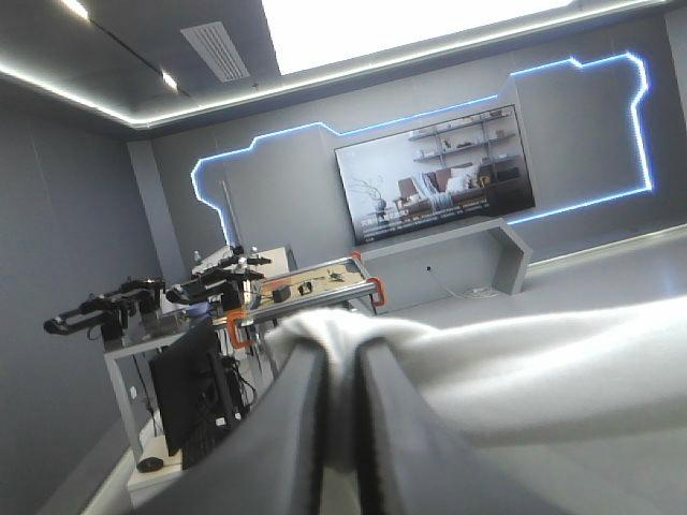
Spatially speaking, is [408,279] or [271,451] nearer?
[271,451]

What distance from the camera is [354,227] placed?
604.3 cm

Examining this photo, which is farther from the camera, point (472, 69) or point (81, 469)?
point (472, 69)

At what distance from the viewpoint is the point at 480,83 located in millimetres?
5856

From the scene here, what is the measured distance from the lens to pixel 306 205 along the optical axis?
6.026 meters

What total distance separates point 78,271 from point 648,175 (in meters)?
5.710

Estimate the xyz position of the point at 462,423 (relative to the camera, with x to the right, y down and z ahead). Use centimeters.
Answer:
(2.7, 4.3, 11.9)

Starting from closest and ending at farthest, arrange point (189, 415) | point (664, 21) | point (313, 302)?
point (189, 415)
point (313, 302)
point (664, 21)

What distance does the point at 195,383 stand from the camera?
2.249 m

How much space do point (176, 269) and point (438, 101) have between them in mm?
3546

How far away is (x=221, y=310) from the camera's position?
9.585 feet

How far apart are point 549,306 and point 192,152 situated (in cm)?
408.7

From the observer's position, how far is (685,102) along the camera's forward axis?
18.517ft

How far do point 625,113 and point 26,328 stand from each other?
19.326 ft

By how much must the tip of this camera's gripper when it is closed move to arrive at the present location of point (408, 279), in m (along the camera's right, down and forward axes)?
(0.795, 0.524, 5.962)

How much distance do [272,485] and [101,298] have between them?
310.8 cm

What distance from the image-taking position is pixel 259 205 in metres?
6.049

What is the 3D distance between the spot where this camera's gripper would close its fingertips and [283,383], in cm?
3.0

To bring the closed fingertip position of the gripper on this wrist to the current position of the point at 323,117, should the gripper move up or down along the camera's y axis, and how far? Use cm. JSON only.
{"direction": "up", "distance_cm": 131.0}

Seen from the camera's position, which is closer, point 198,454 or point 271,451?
point 271,451

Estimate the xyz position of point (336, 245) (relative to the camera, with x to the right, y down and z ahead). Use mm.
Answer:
(-29, 160, 6042)

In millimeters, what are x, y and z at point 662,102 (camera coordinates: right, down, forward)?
(3446, -1374, 5713)

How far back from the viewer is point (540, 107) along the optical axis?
228.91 inches

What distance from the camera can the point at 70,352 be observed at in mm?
3860

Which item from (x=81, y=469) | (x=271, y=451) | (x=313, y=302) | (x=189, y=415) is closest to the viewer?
(x=271, y=451)

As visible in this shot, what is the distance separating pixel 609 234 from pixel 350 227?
2.840 meters

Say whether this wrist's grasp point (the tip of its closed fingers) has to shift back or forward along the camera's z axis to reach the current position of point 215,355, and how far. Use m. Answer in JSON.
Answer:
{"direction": "forward", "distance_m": 2.241}
